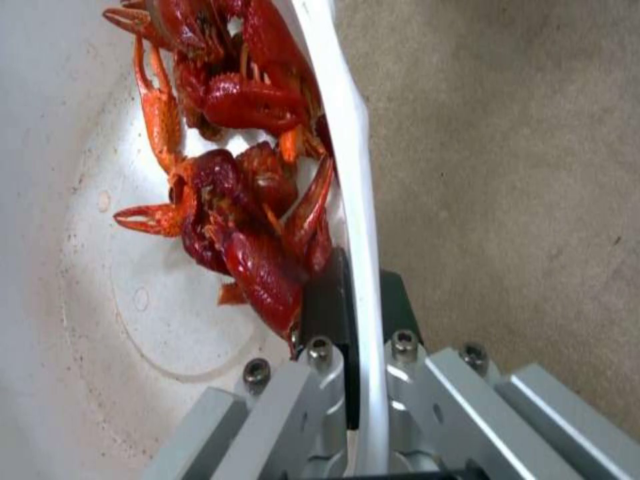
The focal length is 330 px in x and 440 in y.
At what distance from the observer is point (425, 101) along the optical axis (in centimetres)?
70.8

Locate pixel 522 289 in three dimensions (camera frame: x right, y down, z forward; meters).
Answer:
(0.389, 0.072, 0.621)

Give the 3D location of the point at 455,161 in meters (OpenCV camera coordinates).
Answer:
(0.279, -0.121, 0.671)

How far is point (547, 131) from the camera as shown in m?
0.582

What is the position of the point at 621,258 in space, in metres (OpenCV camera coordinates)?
(0.506, 0.023, 0.541)

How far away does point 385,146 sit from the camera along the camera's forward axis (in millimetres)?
774

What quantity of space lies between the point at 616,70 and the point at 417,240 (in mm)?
395

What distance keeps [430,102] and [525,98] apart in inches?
6.98

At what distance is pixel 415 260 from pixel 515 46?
364 mm

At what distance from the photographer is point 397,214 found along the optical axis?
0.758 metres

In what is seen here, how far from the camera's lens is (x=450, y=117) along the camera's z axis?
2.209 feet

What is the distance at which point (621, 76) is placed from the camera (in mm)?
525

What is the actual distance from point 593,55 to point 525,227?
0.236m

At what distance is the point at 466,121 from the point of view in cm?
65.4

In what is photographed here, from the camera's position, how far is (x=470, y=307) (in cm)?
68.0

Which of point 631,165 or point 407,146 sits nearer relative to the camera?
point 631,165

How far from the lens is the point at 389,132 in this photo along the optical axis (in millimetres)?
766

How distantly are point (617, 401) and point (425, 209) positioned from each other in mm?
416

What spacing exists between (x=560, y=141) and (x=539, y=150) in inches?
1.25

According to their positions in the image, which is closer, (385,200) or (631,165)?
(631,165)
